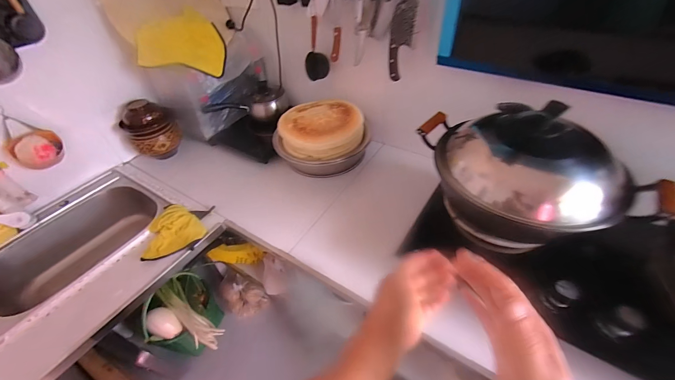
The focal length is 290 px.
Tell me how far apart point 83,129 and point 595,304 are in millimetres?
1598

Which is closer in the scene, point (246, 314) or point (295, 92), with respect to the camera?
point (295, 92)

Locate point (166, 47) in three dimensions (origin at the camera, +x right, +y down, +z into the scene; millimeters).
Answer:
(-555, -461, 940)

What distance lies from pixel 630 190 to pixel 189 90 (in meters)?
1.203

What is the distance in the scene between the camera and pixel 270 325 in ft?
4.440

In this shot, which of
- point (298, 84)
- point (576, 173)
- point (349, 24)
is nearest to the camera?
point (576, 173)

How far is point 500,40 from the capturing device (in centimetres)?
140.2

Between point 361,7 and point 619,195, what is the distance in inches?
29.14

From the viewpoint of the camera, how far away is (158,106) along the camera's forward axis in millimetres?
1068

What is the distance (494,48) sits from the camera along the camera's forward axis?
1.433 m

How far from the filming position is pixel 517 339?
0.222 meters

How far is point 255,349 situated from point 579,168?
4.597ft

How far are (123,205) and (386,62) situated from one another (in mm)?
1080

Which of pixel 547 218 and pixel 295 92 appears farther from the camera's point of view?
pixel 295 92

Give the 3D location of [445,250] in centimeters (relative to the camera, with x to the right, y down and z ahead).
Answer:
(39.1, 21.9, 105.5)

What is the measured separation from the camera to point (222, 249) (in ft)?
3.708

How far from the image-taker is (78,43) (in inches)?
37.03

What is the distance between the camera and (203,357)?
127.8 centimetres

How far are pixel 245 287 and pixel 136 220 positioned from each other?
533 millimetres

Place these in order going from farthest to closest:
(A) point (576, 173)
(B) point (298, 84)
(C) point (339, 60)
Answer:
(B) point (298, 84) → (C) point (339, 60) → (A) point (576, 173)

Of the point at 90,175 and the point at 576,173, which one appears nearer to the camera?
the point at 576,173

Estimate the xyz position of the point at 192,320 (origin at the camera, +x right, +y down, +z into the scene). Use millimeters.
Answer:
(-560, 504, 1124)

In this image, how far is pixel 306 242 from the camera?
854 millimetres
